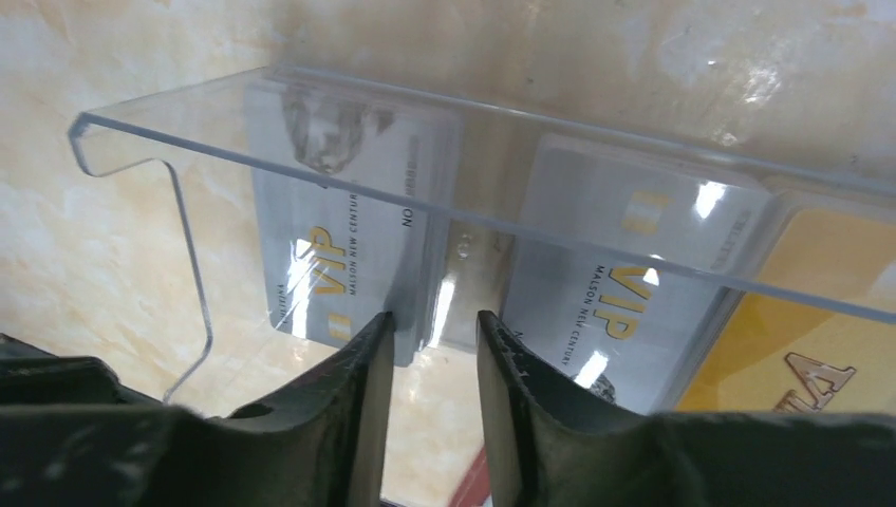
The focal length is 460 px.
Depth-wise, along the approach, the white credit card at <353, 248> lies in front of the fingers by 1cm.
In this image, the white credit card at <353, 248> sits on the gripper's left.
